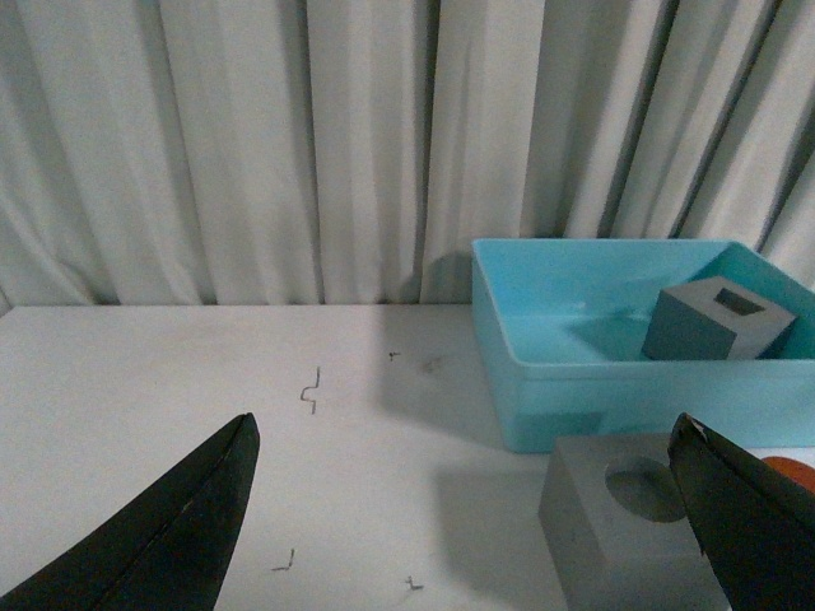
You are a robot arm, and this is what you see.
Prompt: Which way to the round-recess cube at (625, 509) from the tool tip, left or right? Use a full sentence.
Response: The round-recess cube at (625, 509) is positioned to the gripper's right.

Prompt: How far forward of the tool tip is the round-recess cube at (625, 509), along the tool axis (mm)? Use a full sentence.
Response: Along the gripper's pointing direction, the round-recess cube at (625, 509) lies ahead of the fingertips by 119 millimeters.

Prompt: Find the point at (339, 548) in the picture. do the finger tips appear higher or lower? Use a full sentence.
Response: The finger tips are higher in the picture.

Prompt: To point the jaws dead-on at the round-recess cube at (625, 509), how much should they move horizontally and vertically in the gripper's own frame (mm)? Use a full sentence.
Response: Move the gripper 118 millimeters to the right and 176 millimeters down.

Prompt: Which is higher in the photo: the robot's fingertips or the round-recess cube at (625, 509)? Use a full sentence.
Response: In the photo, the robot's fingertips appear higher than the round-recess cube at (625, 509).

